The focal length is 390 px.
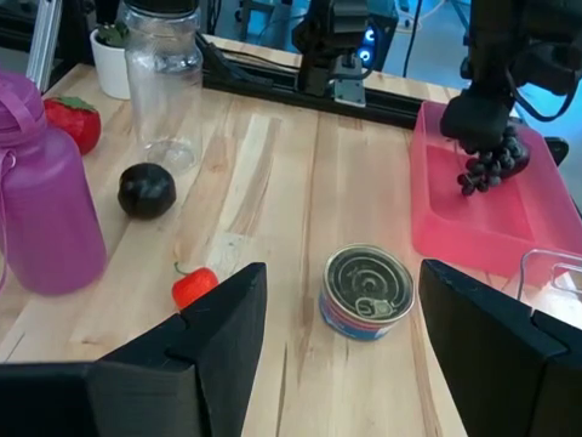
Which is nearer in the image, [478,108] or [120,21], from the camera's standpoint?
[478,108]

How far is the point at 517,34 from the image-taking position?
1.139 ft

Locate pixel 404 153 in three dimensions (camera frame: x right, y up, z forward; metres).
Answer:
(0.171, 0.098, 0.586)

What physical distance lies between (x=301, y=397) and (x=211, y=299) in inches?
10.75

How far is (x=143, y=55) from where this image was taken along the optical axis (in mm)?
379

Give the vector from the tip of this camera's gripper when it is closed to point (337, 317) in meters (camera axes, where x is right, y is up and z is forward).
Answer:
(0.025, -0.070, 0.242)

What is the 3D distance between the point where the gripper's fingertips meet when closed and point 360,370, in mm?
265

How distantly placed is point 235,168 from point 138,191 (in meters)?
0.137

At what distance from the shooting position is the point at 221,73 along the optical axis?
1.988 ft

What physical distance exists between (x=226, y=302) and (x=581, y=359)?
2.40 inches

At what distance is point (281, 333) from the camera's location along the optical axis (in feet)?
1.173

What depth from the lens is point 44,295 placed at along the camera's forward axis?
0.349 metres

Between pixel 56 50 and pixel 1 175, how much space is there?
42.1cm

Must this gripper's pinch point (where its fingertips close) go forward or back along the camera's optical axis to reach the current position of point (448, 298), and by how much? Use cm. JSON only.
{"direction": "back", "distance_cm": 2.2}

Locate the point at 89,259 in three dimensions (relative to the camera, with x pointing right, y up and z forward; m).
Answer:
(-0.171, -0.034, 0.344)

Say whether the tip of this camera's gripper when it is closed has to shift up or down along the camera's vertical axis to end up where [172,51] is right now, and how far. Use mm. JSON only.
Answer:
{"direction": "up", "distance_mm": 174}

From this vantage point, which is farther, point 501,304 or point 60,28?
point 60,28

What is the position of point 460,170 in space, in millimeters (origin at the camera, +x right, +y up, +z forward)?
(254, 72, 578)

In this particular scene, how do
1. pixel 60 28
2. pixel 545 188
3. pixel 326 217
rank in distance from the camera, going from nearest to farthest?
pixel 326 217, pixel 545 188, pixel 60 28

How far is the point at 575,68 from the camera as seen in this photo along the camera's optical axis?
0.337 metres

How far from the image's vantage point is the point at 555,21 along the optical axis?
29.7 centimetres

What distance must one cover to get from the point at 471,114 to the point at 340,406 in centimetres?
30.6

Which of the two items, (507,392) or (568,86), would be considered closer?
(507,392)

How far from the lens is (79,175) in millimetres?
298

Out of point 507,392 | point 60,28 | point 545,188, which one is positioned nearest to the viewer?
point 507,392

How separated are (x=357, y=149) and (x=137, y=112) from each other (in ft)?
0.968

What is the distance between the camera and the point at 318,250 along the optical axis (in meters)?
0.430
